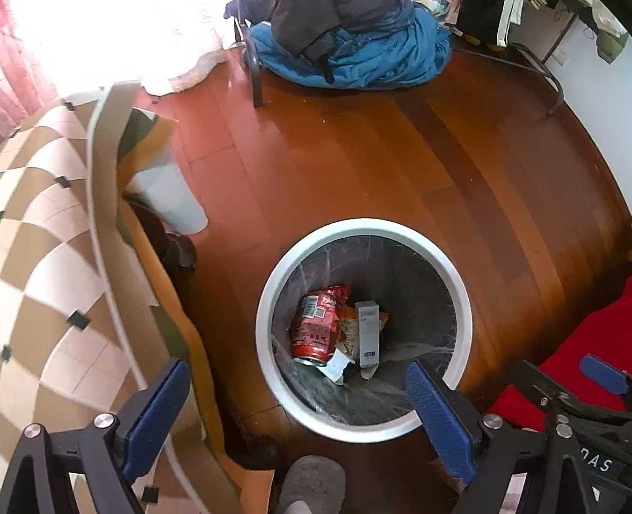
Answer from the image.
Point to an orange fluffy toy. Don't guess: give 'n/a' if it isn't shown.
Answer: n/a
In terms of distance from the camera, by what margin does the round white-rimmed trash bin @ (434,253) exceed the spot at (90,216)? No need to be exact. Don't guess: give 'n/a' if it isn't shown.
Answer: ~140 millimetres
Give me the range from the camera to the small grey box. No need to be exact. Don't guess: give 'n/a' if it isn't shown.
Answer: ~463 millimetres
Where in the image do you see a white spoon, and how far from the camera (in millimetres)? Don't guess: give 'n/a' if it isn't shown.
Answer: n/a
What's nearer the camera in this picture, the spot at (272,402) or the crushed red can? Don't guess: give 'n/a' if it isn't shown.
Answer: the crushed red can
